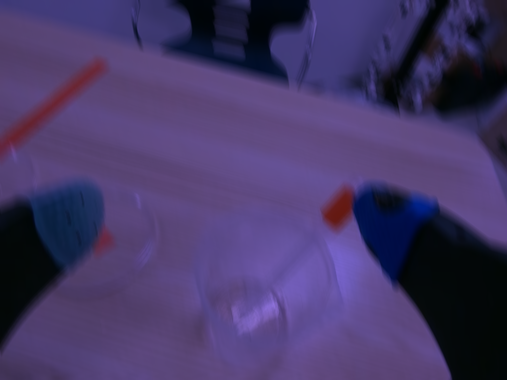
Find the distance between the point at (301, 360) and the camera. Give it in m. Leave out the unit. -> 0.224
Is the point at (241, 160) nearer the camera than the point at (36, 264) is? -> No.
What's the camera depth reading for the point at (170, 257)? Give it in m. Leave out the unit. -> 0.258
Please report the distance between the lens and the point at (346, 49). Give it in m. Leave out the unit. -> 1.491
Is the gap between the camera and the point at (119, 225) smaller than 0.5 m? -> Yes.
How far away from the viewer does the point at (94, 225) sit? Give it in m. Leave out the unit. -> 0.102
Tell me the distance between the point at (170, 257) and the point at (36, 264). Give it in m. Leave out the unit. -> 0.181
